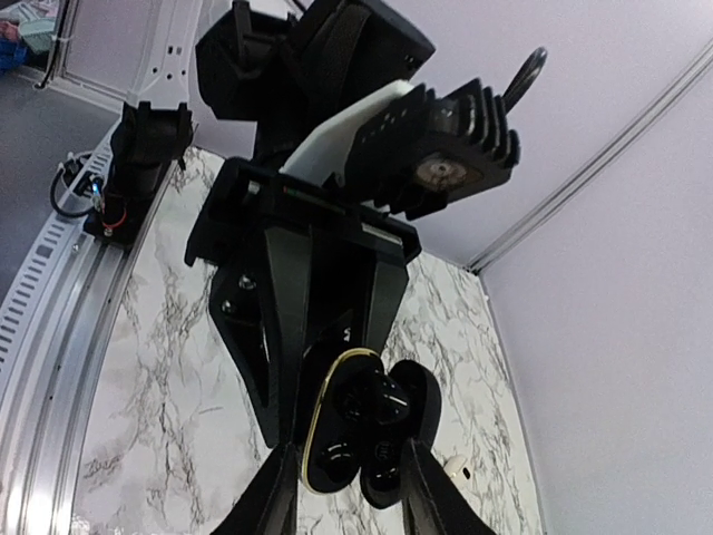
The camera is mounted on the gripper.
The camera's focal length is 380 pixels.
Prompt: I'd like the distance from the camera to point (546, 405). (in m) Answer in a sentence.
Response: The depth is 0.658 m.

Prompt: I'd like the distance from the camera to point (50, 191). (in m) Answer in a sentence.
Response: The depth is 0.381 m.

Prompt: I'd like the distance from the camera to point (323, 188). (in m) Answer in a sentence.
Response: The depth is 0.161 m.

